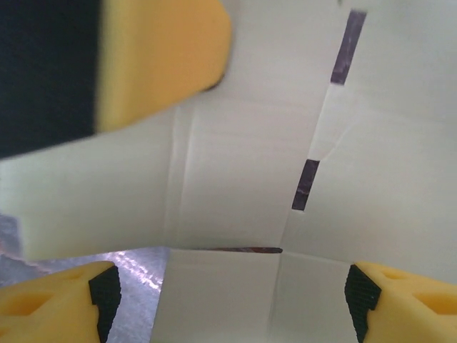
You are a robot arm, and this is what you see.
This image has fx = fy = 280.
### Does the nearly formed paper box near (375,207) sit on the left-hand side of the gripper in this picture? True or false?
false

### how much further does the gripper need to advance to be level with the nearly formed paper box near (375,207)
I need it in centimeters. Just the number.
2.6

